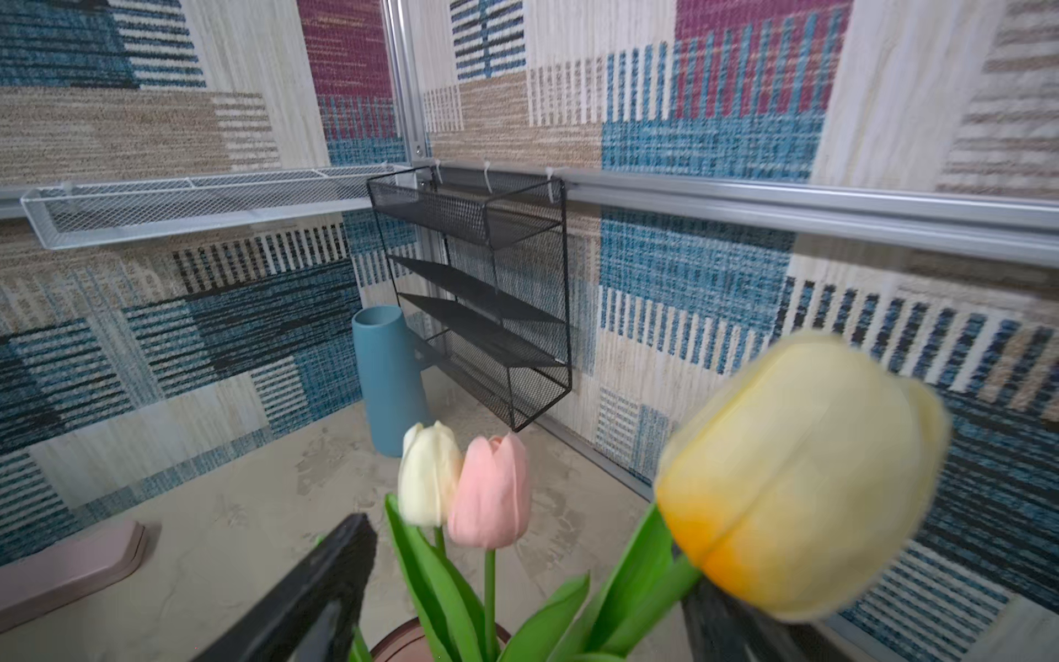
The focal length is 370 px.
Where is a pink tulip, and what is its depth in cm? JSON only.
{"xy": [491, 504], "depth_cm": 15.4}
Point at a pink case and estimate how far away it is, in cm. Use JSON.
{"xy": [101, 566], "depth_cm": 42.9}
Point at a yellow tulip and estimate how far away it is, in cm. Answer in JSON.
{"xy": [432, 458], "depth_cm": 16.9}
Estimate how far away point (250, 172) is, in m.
0.575
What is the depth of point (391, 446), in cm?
58.3
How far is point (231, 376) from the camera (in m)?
0.635
